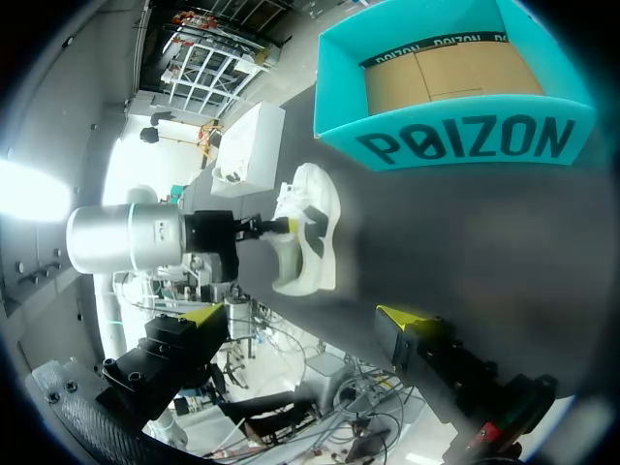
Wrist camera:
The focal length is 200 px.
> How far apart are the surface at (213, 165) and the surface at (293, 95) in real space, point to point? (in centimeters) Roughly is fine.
~153 centimeters
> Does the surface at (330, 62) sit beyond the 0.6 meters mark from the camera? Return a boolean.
False
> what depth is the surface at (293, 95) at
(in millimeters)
~2050 millimeters
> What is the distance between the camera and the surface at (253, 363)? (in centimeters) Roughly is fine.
~224 centimeters
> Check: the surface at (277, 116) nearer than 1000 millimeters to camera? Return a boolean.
True
